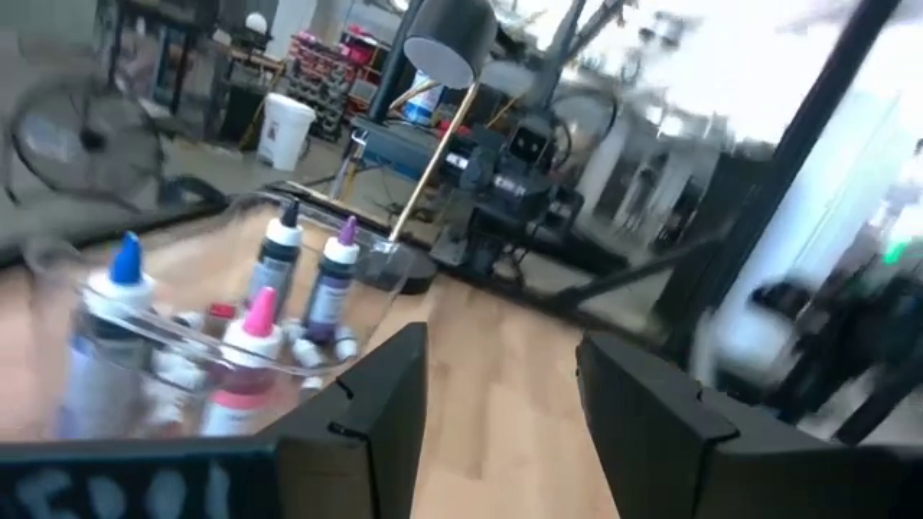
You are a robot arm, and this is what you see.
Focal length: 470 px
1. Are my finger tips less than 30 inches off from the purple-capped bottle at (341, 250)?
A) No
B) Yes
B)
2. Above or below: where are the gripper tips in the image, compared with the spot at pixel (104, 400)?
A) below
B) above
B)
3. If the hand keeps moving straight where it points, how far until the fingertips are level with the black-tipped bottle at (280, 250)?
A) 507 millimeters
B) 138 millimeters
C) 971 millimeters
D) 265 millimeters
D)
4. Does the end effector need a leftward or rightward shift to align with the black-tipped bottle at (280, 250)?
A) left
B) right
A)
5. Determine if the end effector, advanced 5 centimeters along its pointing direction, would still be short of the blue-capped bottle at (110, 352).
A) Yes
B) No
A)
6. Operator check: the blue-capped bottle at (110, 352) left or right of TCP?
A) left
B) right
A)
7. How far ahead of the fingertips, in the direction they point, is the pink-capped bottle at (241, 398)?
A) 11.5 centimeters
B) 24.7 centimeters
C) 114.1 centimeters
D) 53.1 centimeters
A)
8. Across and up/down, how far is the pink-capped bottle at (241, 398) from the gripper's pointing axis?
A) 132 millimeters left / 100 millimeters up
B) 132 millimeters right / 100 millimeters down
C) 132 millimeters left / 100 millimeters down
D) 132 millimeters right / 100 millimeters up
C)
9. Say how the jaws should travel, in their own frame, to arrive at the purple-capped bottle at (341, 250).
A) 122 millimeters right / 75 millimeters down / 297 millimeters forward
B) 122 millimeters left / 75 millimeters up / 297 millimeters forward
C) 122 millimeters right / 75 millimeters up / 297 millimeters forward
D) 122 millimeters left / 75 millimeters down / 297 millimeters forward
D)
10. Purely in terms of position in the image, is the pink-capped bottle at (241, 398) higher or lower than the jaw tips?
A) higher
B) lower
B)
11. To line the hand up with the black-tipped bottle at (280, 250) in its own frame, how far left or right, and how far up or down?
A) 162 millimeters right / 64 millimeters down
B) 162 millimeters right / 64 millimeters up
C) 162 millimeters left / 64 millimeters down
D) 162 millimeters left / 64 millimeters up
C)
